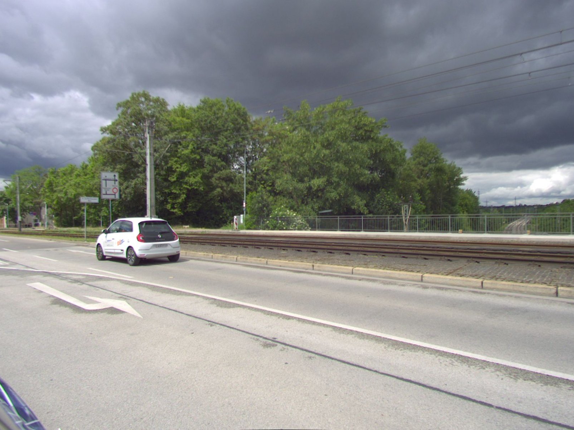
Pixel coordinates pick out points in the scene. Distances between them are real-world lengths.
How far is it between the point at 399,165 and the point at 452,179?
35.2 m

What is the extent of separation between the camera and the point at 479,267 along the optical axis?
29.4ft

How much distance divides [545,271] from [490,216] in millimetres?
15278

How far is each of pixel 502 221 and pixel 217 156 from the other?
32.7m

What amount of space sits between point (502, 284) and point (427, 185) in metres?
56.0

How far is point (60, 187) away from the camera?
67.7m

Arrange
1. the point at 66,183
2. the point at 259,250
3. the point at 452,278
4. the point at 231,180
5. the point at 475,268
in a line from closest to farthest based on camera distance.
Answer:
the point at 452,278 < the point at 475,268 < the point at 259,250 < the point at 231,180 < the point at 66,183

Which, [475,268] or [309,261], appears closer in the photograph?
[475,268]

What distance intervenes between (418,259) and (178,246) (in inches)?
290

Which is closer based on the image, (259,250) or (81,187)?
(259,250)

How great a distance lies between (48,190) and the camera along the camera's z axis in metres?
68.9

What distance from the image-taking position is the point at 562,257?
397 inches

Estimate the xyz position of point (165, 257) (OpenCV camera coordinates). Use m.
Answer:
(-3.62, 1.23, 10.67)

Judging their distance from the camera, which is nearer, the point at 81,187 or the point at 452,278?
the point at 452,278

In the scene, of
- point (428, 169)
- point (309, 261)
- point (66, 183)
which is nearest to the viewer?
point (309, 261)

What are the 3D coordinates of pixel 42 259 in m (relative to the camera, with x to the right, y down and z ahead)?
(-9.79, 1.72, 14.31)

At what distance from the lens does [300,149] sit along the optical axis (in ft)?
110

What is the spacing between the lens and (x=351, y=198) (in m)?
32.8

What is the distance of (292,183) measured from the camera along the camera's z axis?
3272cm

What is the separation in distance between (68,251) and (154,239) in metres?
10.6

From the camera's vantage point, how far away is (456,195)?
2757 inches

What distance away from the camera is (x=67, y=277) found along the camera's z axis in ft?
31.9

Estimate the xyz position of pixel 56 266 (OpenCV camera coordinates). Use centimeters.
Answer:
(-774, 168, 1200)
